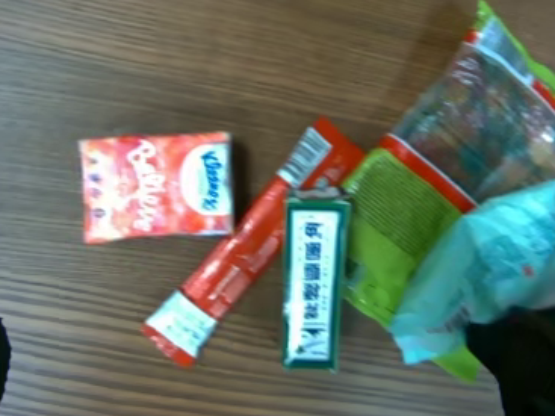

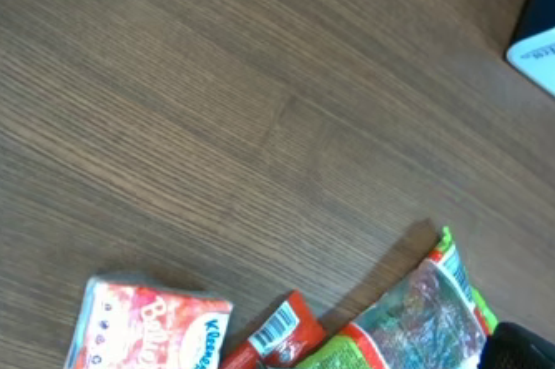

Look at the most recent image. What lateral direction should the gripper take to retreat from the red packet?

right

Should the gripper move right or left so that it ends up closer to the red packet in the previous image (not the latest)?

left

